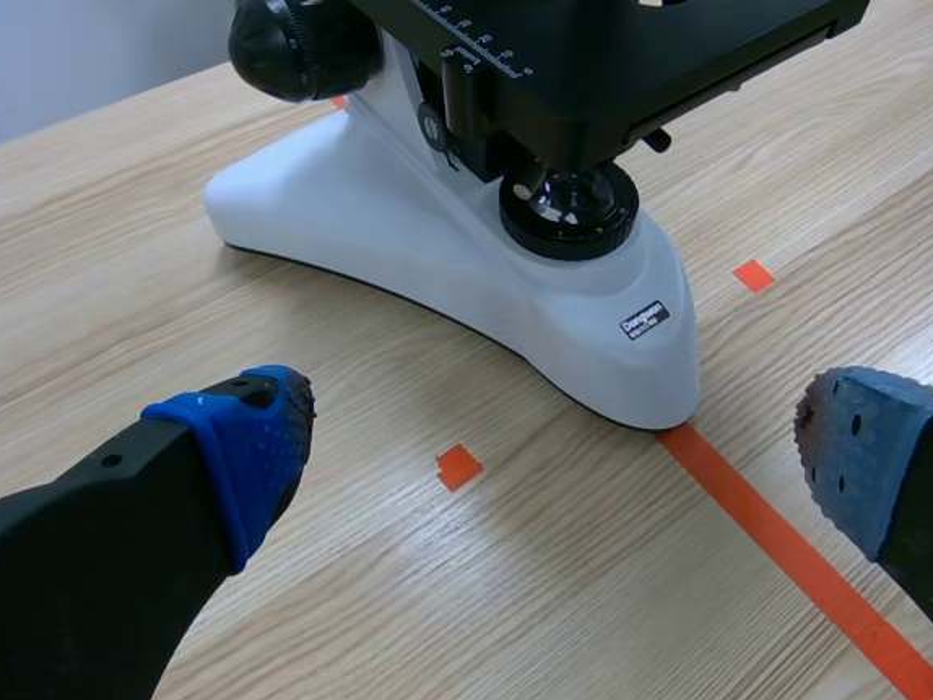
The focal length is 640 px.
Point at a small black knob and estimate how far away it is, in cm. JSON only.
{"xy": [298, 49], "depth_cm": 26.0}
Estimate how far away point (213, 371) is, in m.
0.343
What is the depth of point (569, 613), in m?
0.278
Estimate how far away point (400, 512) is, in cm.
30.2
